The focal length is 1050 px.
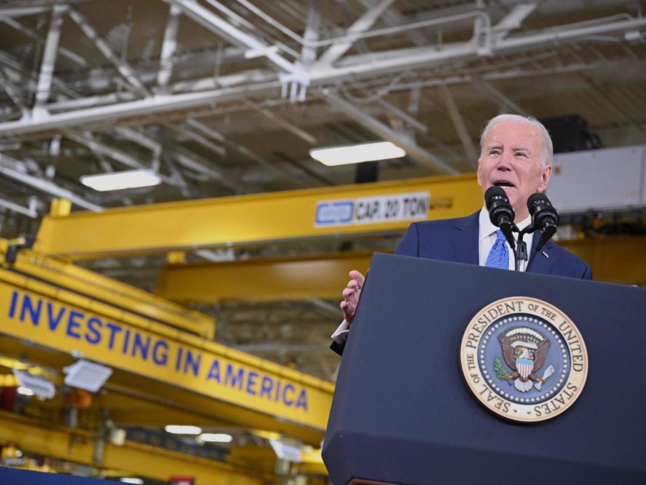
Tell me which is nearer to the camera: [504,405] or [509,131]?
[504,405]

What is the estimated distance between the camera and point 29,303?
10732 millimetres

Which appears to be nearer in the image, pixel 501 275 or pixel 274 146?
pixel 501 275

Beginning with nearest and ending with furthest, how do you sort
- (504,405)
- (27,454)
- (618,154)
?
1. (504,405)
2. (618,154)
3. (27,454)

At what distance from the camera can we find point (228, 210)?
437 inches

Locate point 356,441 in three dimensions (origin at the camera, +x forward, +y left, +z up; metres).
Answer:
(1.81, -0.06, -0.34)

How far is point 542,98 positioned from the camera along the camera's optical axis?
41.6 ft

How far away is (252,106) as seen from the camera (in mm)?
10819

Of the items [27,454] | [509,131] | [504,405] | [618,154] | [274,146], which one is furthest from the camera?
[27,454]

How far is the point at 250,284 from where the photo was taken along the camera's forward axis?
1244cm

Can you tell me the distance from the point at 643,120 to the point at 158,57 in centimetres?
617

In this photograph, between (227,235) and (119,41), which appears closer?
(227,235)

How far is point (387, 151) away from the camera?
1135 cm

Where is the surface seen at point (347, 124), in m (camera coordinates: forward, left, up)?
(14.41, -0.34, 1.63)

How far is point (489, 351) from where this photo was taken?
6.10ft

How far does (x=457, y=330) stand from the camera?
1.89m

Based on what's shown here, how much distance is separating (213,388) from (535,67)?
18.4ft

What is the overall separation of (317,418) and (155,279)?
7.23 metres

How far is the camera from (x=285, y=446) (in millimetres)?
16462

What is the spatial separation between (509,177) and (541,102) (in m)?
10.7

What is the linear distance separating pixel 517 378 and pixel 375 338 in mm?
261

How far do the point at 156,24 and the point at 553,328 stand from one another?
11284 millimetres

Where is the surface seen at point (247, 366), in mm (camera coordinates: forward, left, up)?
(13355, 967, -1584)
